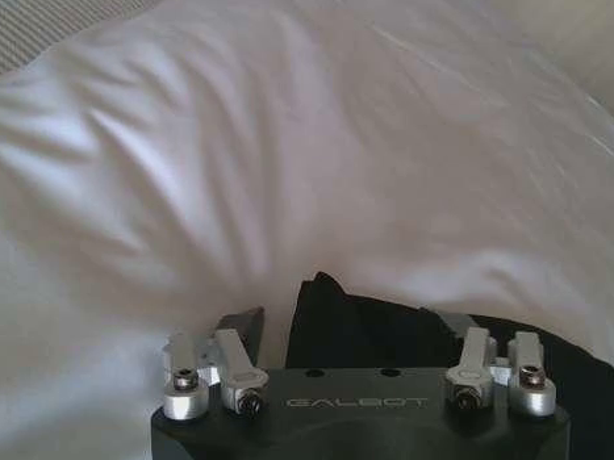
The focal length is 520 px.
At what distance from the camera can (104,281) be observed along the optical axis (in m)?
0.159

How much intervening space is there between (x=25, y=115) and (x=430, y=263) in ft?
0.652

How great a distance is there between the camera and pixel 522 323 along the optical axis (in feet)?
0.920

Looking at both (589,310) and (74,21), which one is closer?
(589,310)

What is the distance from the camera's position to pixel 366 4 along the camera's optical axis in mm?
555

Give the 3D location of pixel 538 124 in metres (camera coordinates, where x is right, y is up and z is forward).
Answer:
(0.287, 0.131, 0.632)

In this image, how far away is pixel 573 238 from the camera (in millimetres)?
439

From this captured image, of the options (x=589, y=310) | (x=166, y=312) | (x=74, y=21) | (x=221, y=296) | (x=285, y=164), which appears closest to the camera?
(x=166, y=312)

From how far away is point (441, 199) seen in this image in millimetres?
319

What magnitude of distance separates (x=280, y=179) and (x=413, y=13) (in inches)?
18.40

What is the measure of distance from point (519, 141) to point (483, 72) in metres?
0.136

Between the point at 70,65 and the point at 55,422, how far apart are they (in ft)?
0.537

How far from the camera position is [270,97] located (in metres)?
0.289

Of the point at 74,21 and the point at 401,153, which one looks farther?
the point at 74,21

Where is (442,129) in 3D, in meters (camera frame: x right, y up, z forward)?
(0.110, 0.082, 0.417)

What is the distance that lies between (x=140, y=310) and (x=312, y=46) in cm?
25.5

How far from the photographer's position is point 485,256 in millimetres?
301

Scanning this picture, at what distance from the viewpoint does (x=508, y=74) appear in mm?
704

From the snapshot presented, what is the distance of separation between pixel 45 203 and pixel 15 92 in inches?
2.75

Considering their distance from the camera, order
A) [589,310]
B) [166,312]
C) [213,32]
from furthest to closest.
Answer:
[589,310] > [213,32] > [166,312]

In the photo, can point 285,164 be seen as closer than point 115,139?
No

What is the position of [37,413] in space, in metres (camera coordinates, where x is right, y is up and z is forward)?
(-0.065, -0.044, 0.127)

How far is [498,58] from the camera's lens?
736 mm
